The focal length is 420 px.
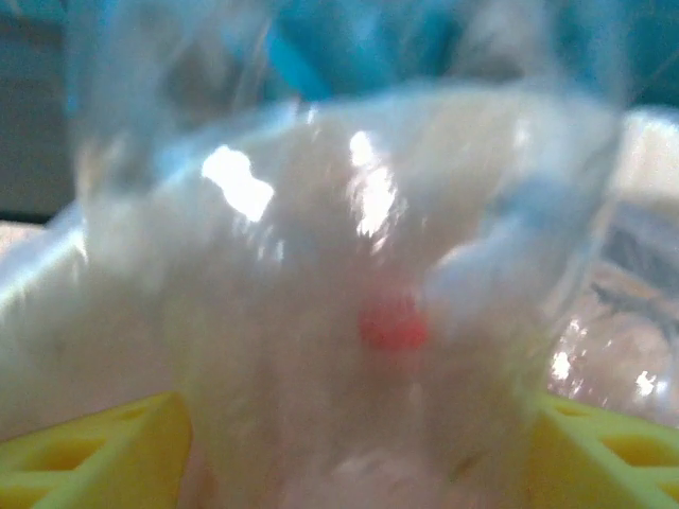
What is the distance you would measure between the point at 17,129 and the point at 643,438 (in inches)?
14.06

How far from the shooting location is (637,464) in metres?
0.07

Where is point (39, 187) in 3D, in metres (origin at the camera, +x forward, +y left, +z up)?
(0.331, 0.242, 0.058)

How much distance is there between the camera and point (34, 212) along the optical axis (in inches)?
14.25

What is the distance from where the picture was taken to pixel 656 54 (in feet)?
0.72

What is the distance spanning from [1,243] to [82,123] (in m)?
0.18

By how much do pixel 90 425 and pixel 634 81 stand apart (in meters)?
0.30

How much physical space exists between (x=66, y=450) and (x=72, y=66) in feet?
0.78

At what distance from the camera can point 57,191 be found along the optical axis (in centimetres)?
33.5

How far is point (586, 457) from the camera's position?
0.210 feet

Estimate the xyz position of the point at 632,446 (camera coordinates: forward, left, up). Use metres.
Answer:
(0.069, -0.049, -0.032)

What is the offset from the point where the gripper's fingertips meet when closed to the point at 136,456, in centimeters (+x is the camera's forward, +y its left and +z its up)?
(-2.9, 3.3, 0.4)

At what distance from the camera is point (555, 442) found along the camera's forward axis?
0.221 ft

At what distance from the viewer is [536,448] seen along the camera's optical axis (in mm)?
73

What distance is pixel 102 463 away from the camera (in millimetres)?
63

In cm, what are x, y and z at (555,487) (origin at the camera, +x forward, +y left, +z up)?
(6.9, -3.6, -3.8)

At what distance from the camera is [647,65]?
0.739 ft
